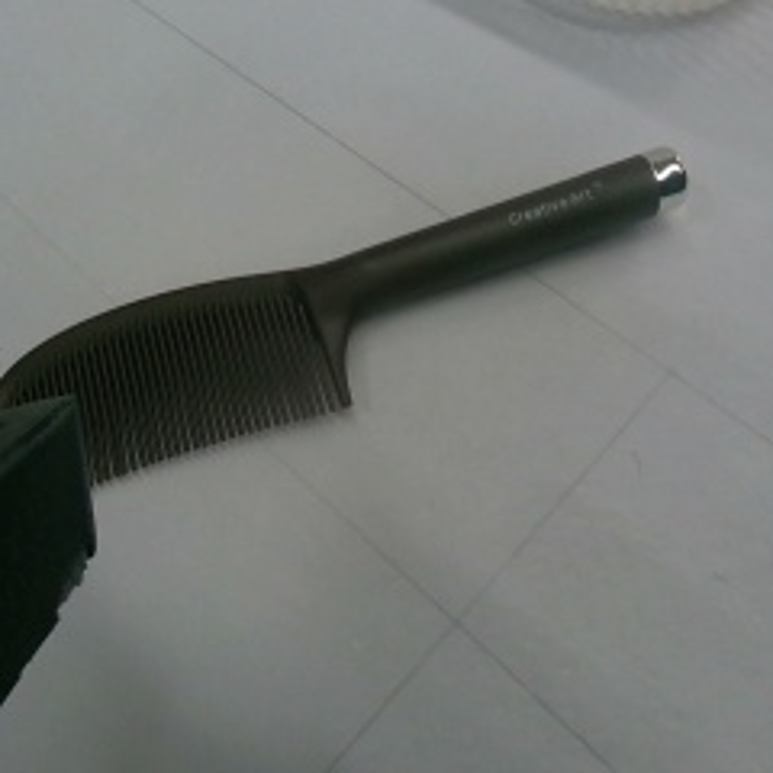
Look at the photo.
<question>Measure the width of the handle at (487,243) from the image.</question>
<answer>19 millimetres</answer>
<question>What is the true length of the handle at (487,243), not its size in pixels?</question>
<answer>111 millimetres</answer>
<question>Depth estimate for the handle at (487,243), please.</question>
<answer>200 millimetres</answer>
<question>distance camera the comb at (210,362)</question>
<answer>203 millimetres</answer>
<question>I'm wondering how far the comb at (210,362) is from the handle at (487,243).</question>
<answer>87 millimetres</answer>
